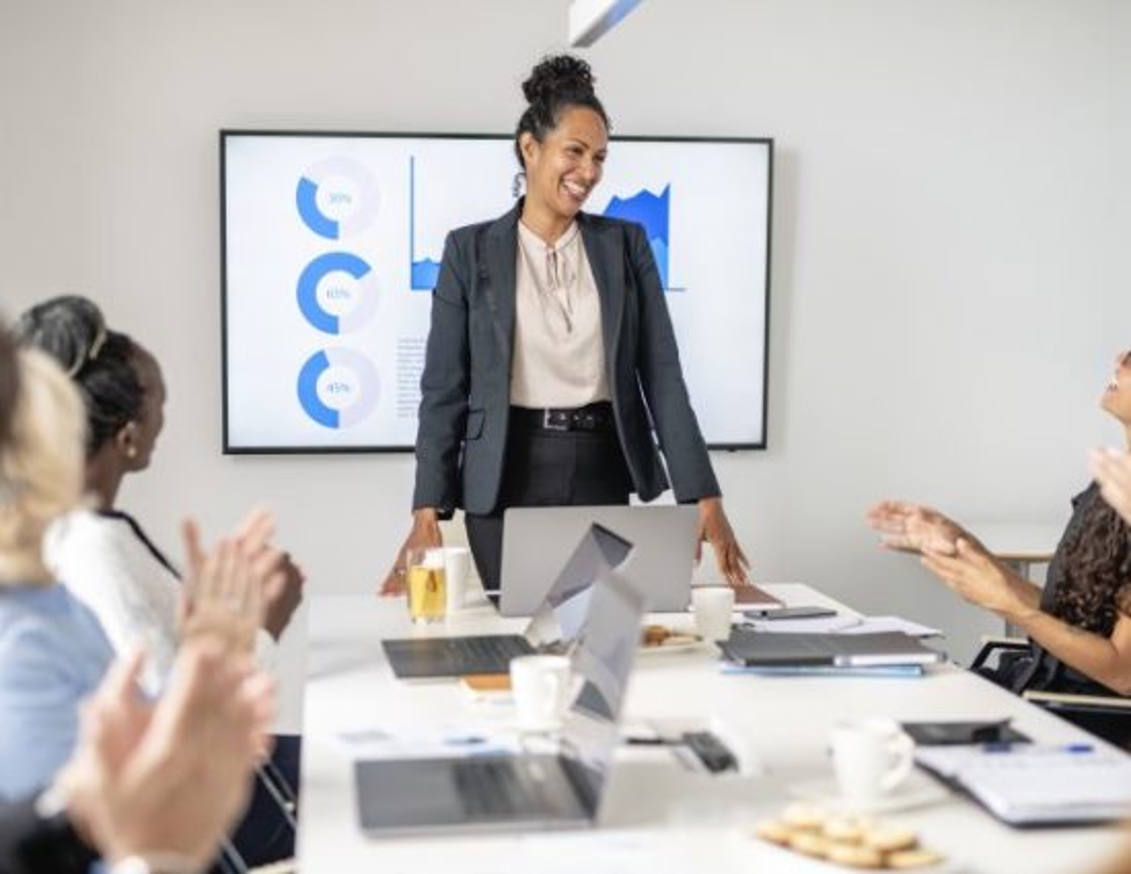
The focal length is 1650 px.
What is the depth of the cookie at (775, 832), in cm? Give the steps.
Edges: (755, 833), (794, 833)
True size ≈ 4.1 cm
Size in the image = 794 - 755 = 39 px
Distance from the camera = focal length * true size / size in the image = 1650 * 4.1 / 39 = 173.5 cm
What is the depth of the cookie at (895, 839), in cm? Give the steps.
Edges: (865, 844), (917, 837)
True size ≈ 5.4 cm
Size in the image = sqrt((917 - 865)^2 + (844 - 837)^2) = 52 px
Distance from the camera = focal length * true size / size in the image = 1650 * 5.4 / 52 = 171.3 cm
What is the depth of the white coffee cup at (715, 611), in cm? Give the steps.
Edges: (712, 587), (712, 642)
True size ≈ 9.5 cm
Size in the image = 642 - 587 = 55 px
Distance from the camera = focal length * true size / size in the image = 1650 * 9.5 / 55 = 285.0 cm
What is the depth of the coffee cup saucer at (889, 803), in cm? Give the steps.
Edges: (792, 800), (947, 790)
True size ≈ 18.0 cm
Size in the image = sqrt((947 - 792)^2 + (800 - 790)^2) = 155 px
Distance from the camera = focal length * true size / size in the image = 1650 * 18.0 / 155 = 191.6 cm
